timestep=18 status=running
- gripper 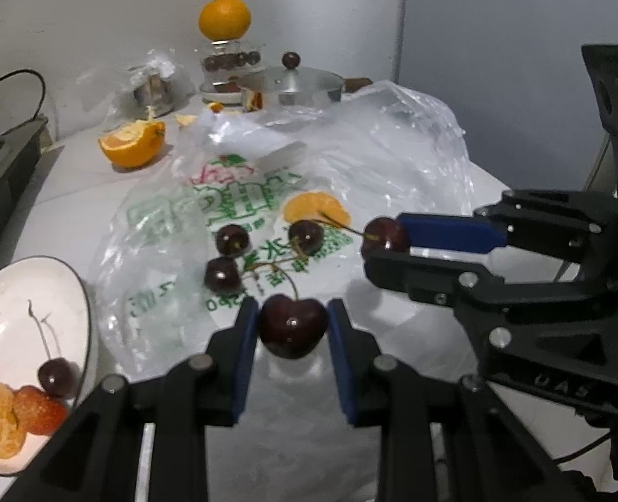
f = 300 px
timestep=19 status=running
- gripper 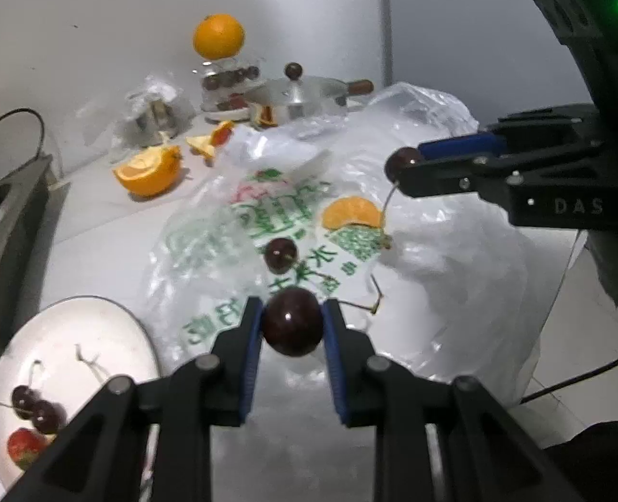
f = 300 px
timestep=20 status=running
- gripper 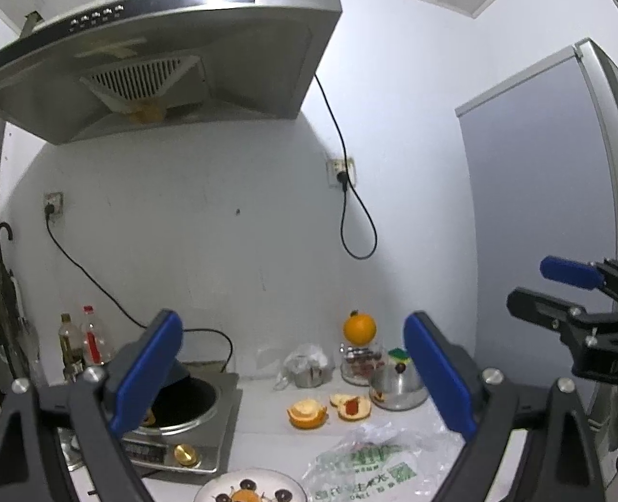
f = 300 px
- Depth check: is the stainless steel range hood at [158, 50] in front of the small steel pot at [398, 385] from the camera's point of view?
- yes
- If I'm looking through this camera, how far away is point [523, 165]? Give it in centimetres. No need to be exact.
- 56 cm
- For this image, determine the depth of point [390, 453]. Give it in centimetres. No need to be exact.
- 47 cm
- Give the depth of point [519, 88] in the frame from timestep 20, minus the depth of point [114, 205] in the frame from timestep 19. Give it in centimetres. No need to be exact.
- 16 cm
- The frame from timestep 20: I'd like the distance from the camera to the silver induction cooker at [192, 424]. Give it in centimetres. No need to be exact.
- 49 cm
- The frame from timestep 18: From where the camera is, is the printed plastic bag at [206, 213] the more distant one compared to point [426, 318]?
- yes
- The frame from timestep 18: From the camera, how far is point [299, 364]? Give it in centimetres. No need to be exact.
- 17 cm
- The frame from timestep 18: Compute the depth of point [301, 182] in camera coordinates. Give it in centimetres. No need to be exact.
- 28 cm
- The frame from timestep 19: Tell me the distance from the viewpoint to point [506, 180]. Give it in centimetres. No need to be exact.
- 9 cm
